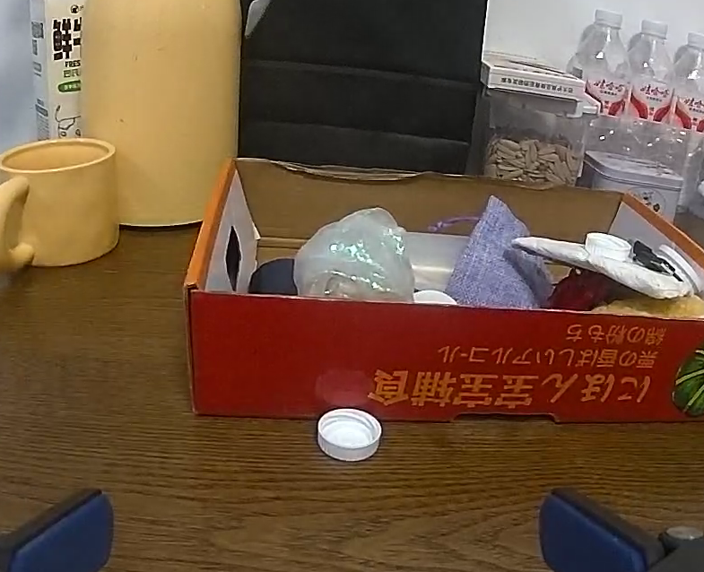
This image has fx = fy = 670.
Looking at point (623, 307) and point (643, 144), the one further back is point (643, 144).
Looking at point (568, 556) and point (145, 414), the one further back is point (145, 414).
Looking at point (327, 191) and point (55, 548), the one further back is point (327, 191).
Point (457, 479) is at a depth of thirty centimetres.
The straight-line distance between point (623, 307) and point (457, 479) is fifteen centimetres.
